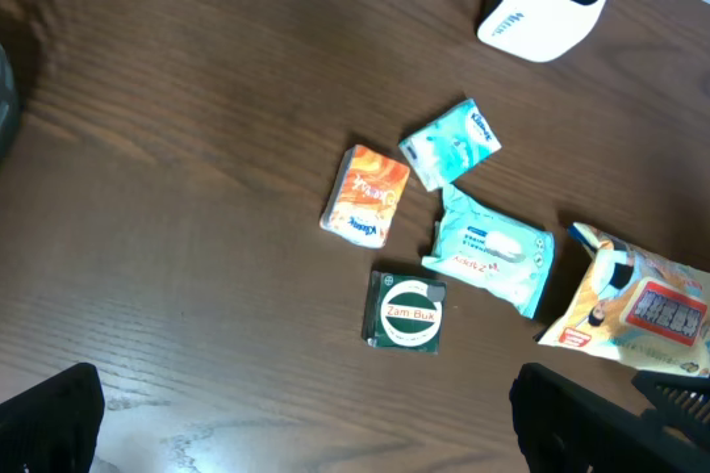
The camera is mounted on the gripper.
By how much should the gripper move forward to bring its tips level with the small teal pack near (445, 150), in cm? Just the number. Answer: 29.2
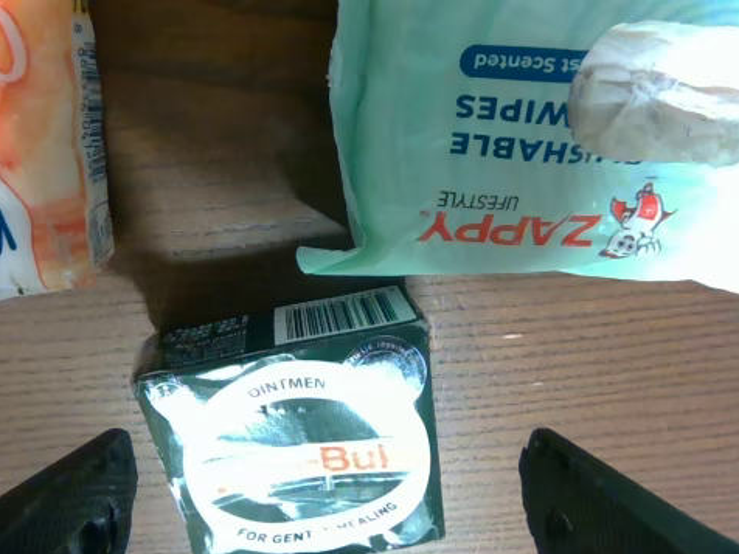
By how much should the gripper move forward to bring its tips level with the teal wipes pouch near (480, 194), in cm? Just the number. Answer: 1.4
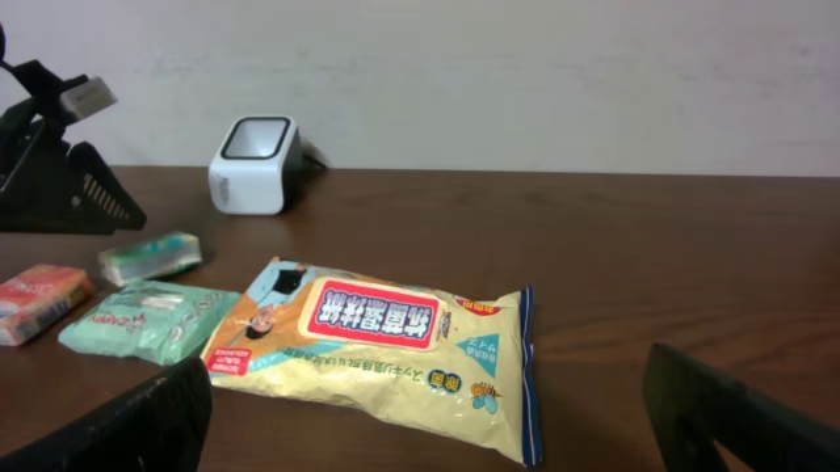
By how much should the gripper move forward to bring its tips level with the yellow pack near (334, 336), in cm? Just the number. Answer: 14.7
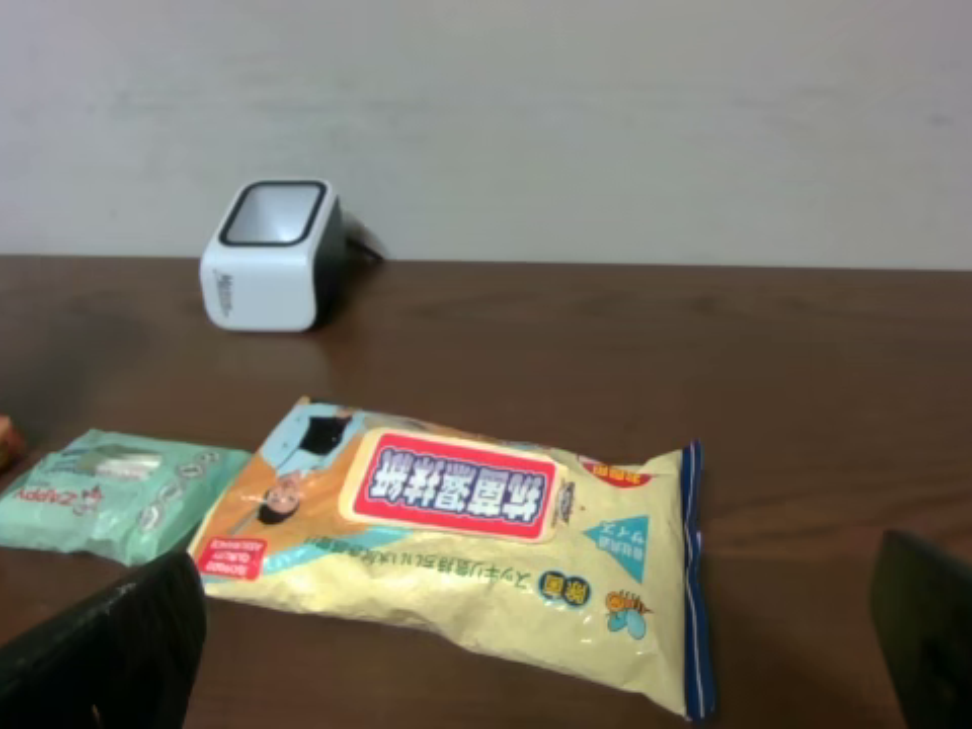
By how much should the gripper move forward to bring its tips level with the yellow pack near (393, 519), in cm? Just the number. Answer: 14.7
